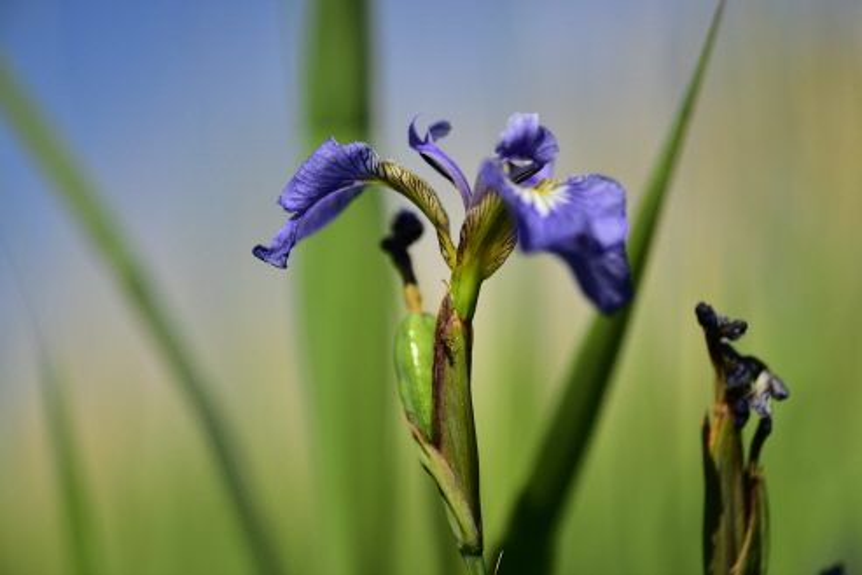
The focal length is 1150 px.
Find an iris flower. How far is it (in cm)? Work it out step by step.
Pixel: (488, 208)
Endpoints: (289, 184), (625, 229)
Size in pixels = √((625 - 289)² + (229 - 184)²) = 339 px
Real size ≈ 7.2 cm
Distance = focal length × real size / size in pixels = 1150 × 7.2 / 339 = 24.4 cm
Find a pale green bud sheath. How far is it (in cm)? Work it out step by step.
Pixel: (457, 423)
Endpoints: (446, 294), (467, 563)
Size in pixels = √((467 - 446)² + (563 - 294)²) = 270 px
Real size ≈ 5.6 cm
Distance = focal length × real size / size in pixels = 1150 × 5.6 / 270 = 23.9 cm
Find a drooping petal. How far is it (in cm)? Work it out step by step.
Pixel: (343, 187)
Endpoints: (280, 203), (427, 184)
Size in pixels = √((427 - 280)² + (203 - 184)²) = 148 px
Real size ≈ 3.3 cm
Distance = focal length × real size / size in pixels = 1150 × 3.3 / 148 = 25.6 cm
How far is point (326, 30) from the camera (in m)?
0.334
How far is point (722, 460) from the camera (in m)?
0.260
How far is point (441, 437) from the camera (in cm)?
24.2
